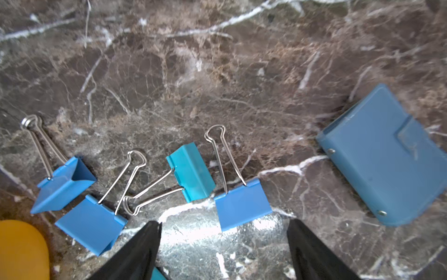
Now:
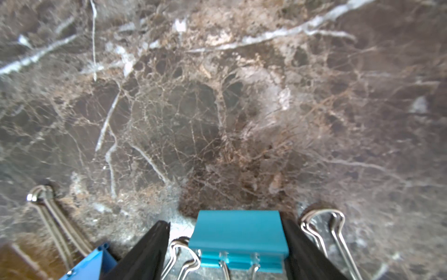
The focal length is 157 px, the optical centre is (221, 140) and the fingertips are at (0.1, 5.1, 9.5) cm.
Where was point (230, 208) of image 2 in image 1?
[167, 127]
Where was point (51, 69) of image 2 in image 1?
[53, 38]
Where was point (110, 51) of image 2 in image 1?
[98, 30]
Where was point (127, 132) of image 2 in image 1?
[104, 80]
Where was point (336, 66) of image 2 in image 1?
[223, 50]
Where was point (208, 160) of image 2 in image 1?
[155, 98]
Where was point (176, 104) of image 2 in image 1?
[138, 65]
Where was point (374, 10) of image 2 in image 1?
[240, 25]
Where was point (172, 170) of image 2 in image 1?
[132, 105]
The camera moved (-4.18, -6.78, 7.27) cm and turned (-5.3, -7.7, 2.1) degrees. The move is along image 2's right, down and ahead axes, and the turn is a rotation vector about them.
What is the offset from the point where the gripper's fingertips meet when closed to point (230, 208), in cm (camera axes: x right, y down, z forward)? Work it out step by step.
Match in image 1: (167, 127)
Lens distortion: small
Corrected for the turn = (167, 127) rotated by (5.3, 7.7, -2.1) degrees = (189, 115)
Parallax in y = 115 - 208 = -93 px
Pixels from centre = 115 - 140 = -25 px
Depth = (focal length · move down - pixels from centre · move ahead) / parallax = (157 · (-6.78) - (-25) · 7.27) / (-93) = (-1064.46 - (-181.75)) / (-93) = -882.71 / (-93) = 9.5 cm
Right of the camera ≈ 0.6 cm
Down from the camera ≈ 3.8 cm
Offset = (right, down, depth) - fingertips = (0.6, 3.8, 9.5) - (0.1, 5.1, 9.5) = (0.5, -1.3, 0.0) cm
Would closing now pinch that exact spot? maybe
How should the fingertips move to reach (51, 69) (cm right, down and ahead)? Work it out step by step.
Match in image 1: (53, 38)
Lens distortion: small, but non-square pixels can throw off triangulation
Estimated depth ≈ 11.5 cm
Right of the camera ≈ -12.6 cm
Down from the camera ≈ -4.8 cm
Offset = (right, down, depth) - fingertips = (-12.6, -4.8, 11.5) - (0.1, 5.1, 9.5) = (-12.7, -9.9, 2.0) cm
Would closing now pinch that exact spot? no
